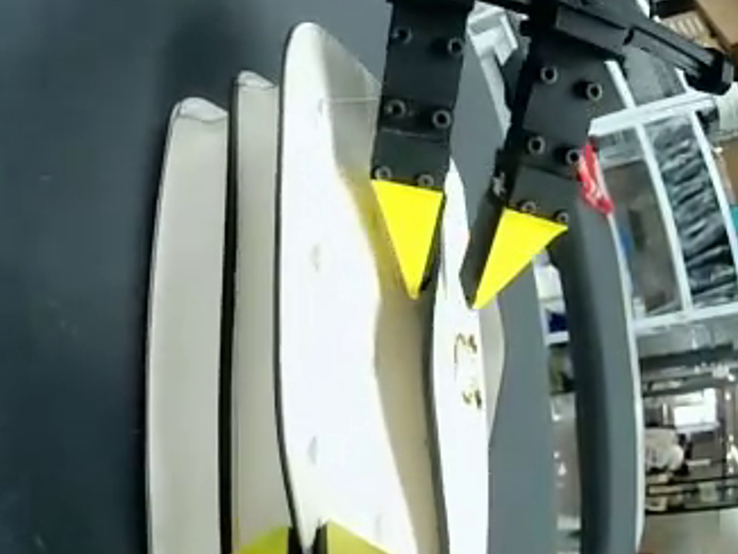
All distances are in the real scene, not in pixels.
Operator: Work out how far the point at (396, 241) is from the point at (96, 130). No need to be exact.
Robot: ~101 millimeters.
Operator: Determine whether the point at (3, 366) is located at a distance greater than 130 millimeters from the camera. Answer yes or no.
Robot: No.
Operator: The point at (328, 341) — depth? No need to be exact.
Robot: ~121 millimeters.
